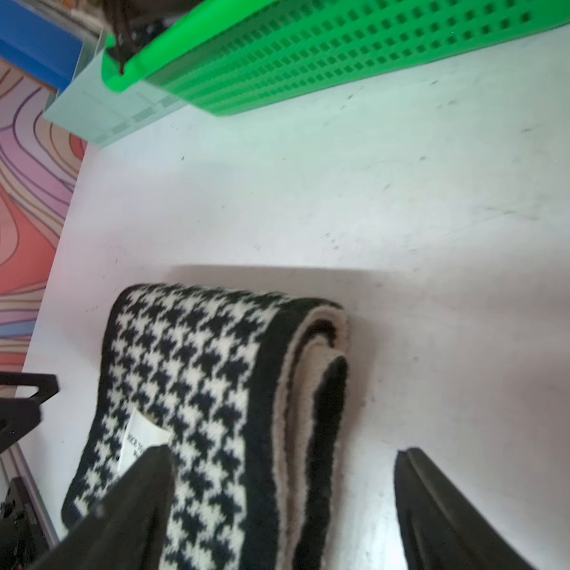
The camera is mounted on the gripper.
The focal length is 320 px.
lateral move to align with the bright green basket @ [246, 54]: left 29 millimetres
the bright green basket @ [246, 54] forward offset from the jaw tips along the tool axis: 168 millimetres
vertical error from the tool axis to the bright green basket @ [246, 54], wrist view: up 118 millimetres
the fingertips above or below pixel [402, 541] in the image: above
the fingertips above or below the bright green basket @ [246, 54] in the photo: below
